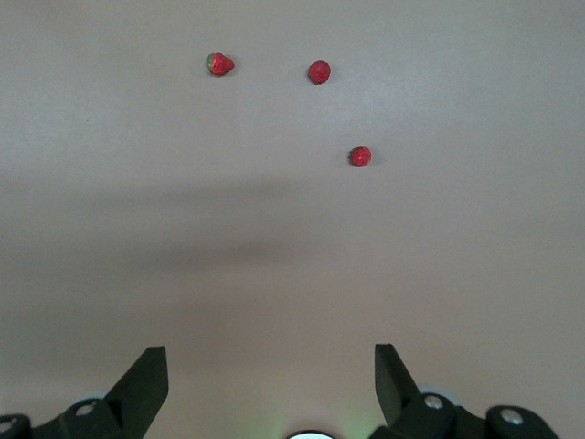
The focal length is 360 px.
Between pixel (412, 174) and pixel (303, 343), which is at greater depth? pixel (303, 343)
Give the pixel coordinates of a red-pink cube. red-pink cube not visible
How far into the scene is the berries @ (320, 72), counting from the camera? 51.8 centimetres
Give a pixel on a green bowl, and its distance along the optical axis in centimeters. not visible
